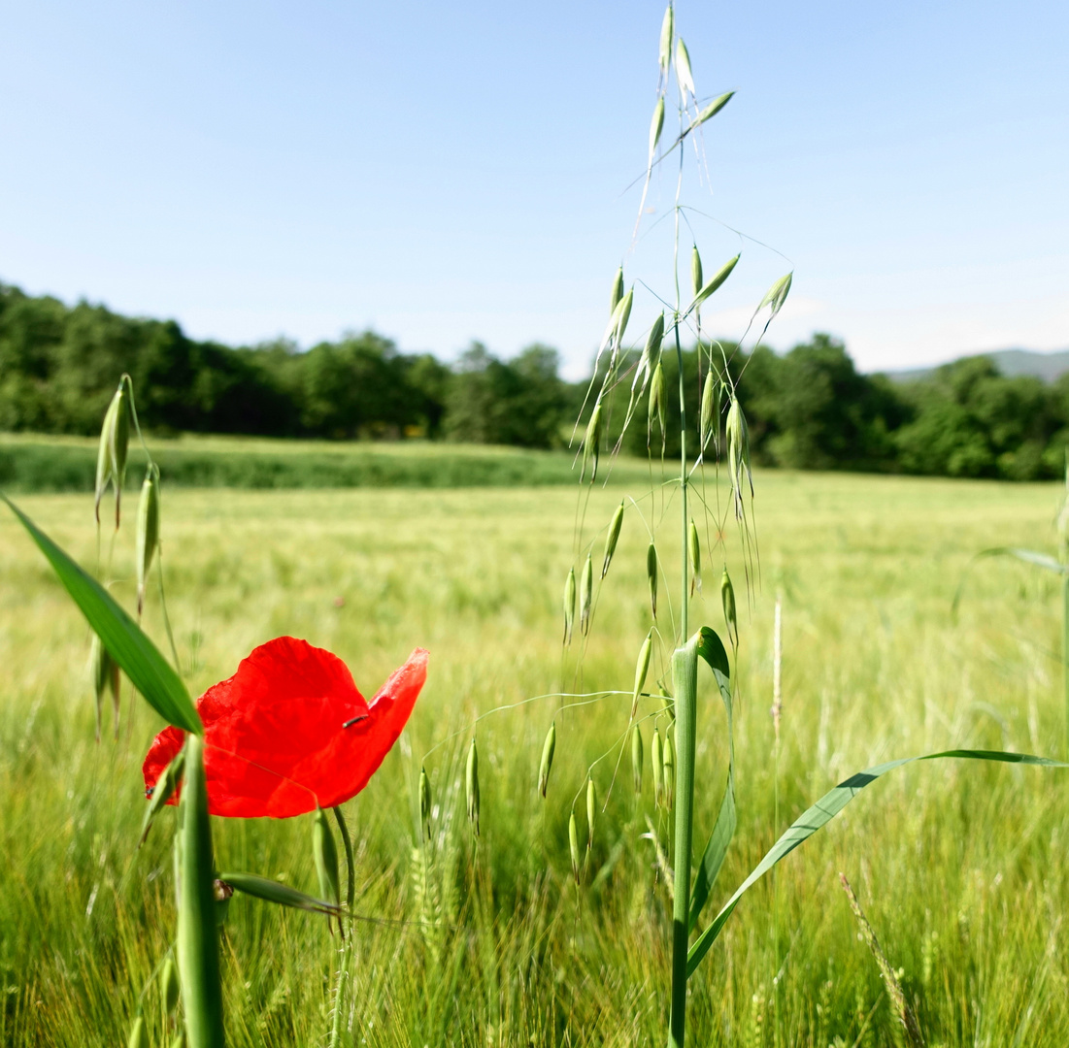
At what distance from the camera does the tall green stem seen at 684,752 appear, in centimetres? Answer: 25.9 cm.
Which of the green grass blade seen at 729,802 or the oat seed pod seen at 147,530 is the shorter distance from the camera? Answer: The oat seed pod.
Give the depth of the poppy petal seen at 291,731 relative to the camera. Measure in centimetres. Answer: 25.8 cm.
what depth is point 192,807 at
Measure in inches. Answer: 7.3 in.
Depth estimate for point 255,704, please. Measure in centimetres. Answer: 25.9 cm.
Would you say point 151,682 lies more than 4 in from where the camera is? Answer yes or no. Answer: Yes.
